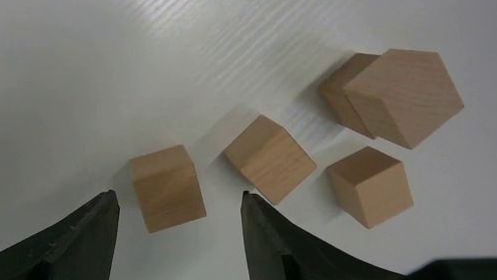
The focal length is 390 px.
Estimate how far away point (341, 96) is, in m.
0.19
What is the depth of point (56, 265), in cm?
8.7
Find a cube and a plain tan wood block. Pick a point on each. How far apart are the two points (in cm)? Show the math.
Cube: pixel (397, 95), depth ≈ 15.7 cm
Plain tan wood block: pixel (333, 88), depth ≈ 20.0 cm
Offset in the image plane ≈ 1.5 cm
Depth offset = 20.0 - 15.7 = 4.3 cm
Total distance = √(offset in the image plane² + depth offset²) = √(1.5² + 4.3²) = 4.6 cm
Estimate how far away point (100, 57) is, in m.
0.19
